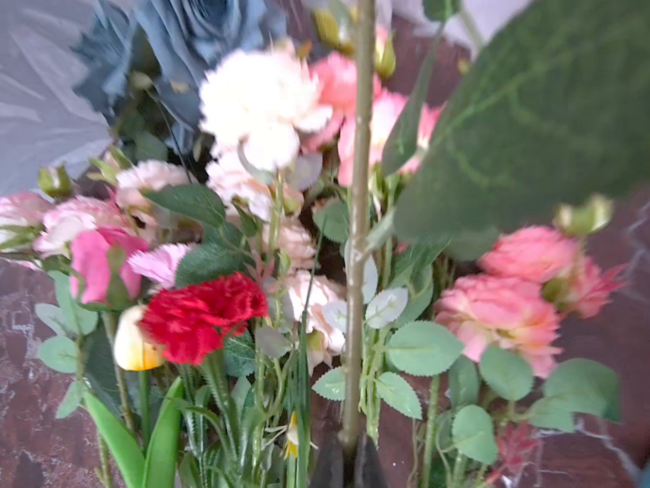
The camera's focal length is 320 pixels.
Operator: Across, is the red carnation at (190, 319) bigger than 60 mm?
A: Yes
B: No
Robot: B
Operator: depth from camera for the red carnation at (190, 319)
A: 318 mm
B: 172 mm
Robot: B
